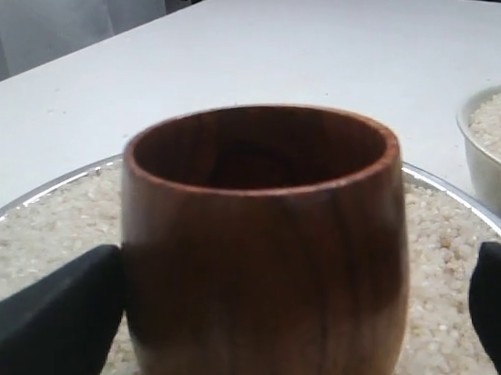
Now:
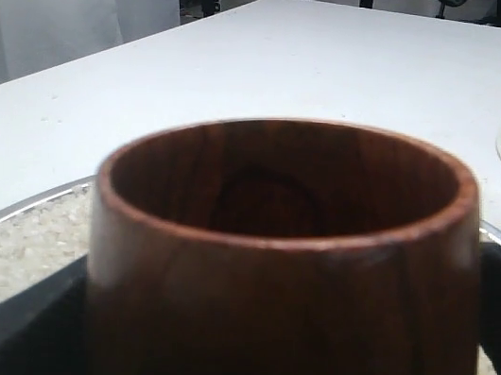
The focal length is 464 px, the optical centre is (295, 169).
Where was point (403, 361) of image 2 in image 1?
[342, 265]
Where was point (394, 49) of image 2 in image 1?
[376, 27]
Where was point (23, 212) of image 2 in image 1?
[48, 192]
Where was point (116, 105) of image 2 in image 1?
[116, 95]
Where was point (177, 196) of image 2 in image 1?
[181, 168]
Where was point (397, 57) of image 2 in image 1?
[379, 35]
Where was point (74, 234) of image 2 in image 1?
[94, 209]
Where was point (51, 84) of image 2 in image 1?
[53, 78]
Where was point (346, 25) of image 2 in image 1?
[330, 5]
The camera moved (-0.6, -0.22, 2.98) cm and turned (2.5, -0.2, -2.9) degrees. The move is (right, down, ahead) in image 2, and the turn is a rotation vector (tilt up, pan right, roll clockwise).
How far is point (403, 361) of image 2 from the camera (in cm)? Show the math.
Same point in image 1: (342, 265)
Lens distortion: small
With the camera's turn undone = (342, 265) rotated by (-2.5, 0.2, 2.9) degrees = (339, 289)
Parallax in y = 289 − 361 = -72 px
Pixels from centre = 289 − 169 = 120 px
Depth = (focal length × move down − pixels from centre × move ahead) / parallax = (464 × (-0.22) − 120 × 2.98) / (-72) = (-102.08 − 357.6) / (-72) = -459.68 / (-72) = 6.4 cm
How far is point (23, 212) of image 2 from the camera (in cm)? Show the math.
Same point in image 1: (48, 192)
Lens distortion: small
With the camera's turn undone = (48, 192) rotated by (-2.5, 0.2, 2.9) degrees = (48, 200)
Parallax in x = 48 − 23 = 25 px
Pixels from centre = 48 − 295 = -247 px
Depth = (focal length × move right − pixels from centre × move ahead) / parallax = (464 × (-0.6) − (-247) × 2.98) / 25 = (-278.4 − (-736.06)) / 25 = 457.66 / 25 = 18.3 cm
